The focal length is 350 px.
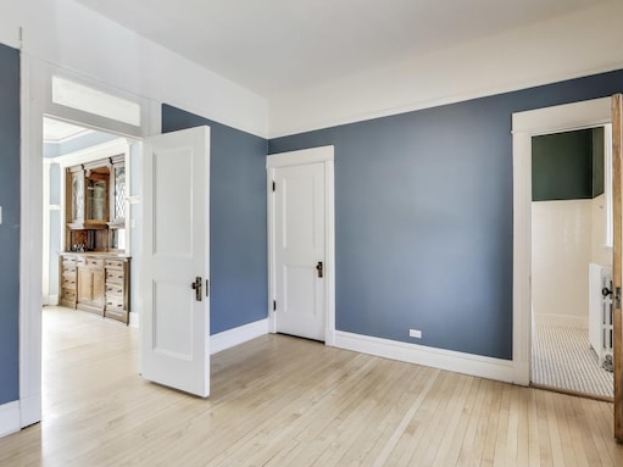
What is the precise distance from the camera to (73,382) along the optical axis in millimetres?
3090

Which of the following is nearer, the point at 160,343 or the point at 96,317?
the point at 160,343

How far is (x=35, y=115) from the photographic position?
2491mm

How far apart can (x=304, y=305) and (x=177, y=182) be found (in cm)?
214

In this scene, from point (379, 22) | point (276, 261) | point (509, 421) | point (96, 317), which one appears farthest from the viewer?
point (96, 317)

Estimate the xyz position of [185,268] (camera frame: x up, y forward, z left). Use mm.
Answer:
(-287, 2857, 1014)

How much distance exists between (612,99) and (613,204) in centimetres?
65

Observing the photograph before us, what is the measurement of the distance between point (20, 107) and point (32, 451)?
220 cm

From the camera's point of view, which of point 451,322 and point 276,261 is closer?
point 451,322

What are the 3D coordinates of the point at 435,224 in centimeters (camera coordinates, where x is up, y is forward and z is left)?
(8, 335, -121)

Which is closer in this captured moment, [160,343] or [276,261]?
[160,343]

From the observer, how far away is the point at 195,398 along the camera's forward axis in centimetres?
281

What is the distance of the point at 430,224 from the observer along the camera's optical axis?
338cm

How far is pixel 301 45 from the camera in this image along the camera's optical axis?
328 cm

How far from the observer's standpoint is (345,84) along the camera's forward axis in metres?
3.92

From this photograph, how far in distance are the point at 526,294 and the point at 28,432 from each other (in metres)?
3.80

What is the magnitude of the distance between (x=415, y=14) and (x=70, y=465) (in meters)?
3.85

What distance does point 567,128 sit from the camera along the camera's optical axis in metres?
2.75

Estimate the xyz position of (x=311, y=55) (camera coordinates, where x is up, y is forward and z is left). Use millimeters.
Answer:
(1773, 3458, -4)

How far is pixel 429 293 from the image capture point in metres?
3.39

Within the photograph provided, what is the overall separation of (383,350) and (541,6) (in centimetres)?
332

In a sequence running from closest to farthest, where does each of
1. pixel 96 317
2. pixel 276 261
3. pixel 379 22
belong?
1. pixel 379 22
2. pixel 276 261
3. pixel 96 317

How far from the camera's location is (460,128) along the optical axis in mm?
3205
